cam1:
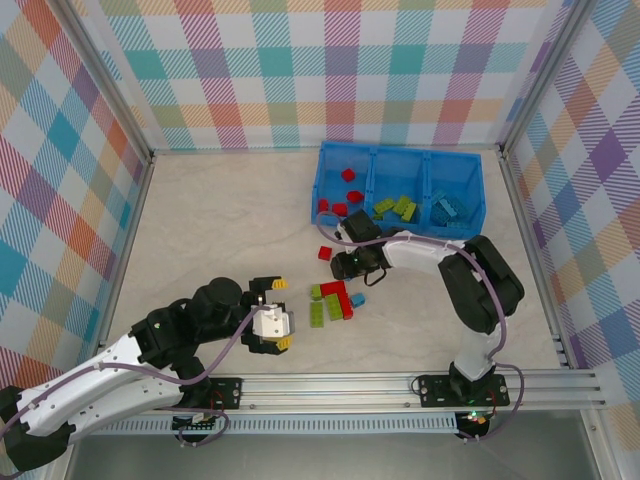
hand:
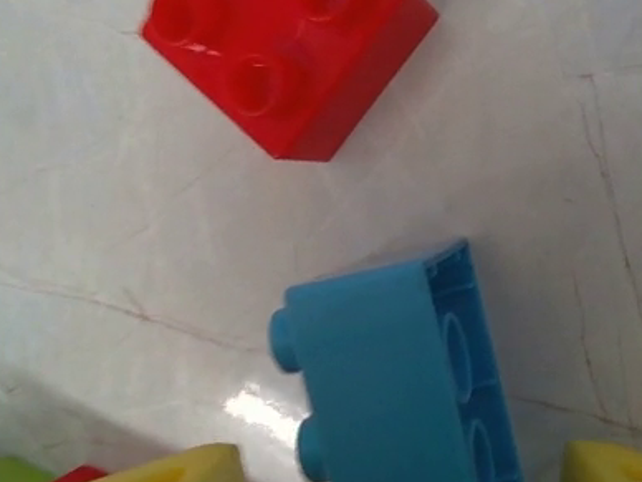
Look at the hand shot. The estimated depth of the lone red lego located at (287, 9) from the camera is 9 cm.
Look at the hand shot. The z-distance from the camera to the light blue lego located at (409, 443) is 7 cm.
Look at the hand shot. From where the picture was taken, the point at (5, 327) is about 14 cm away.
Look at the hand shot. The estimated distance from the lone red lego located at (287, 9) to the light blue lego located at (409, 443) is 6 cm.
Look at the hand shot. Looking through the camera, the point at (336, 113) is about 10 cm away.
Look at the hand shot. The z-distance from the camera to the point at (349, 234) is 11 cm.
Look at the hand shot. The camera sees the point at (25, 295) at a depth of 14 cm.
